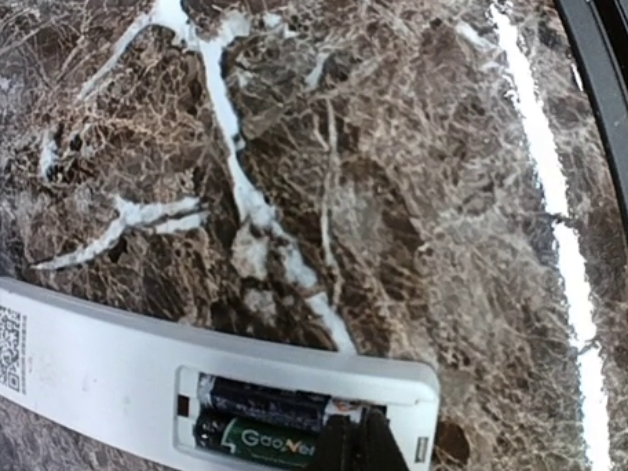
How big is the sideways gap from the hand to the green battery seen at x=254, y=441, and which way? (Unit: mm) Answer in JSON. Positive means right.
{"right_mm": -24}
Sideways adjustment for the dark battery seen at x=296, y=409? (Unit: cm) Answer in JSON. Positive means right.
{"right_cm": -1.4}
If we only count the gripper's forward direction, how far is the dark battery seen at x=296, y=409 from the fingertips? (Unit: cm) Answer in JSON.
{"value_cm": 0.7}
